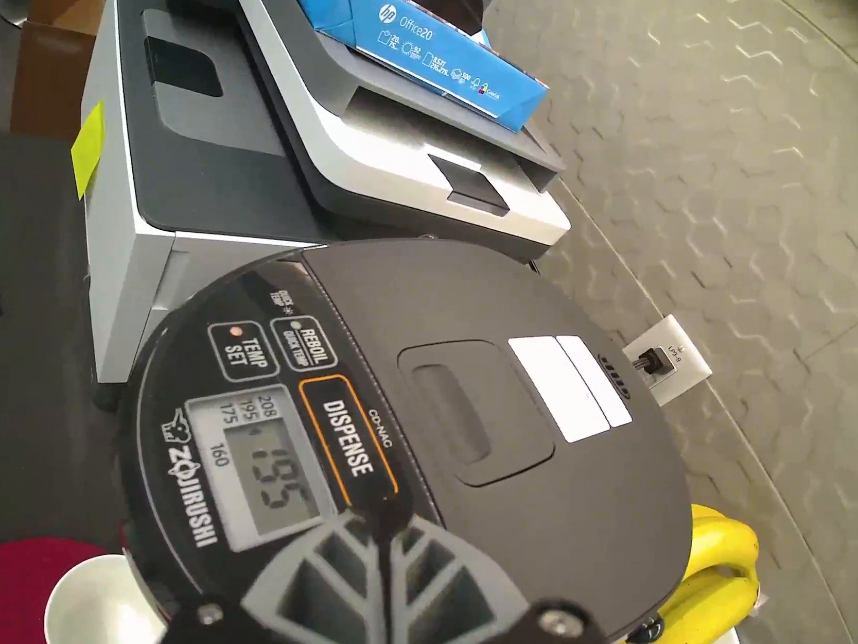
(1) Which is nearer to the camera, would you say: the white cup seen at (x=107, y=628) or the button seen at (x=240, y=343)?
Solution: button
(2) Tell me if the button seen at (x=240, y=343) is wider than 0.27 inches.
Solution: Yes
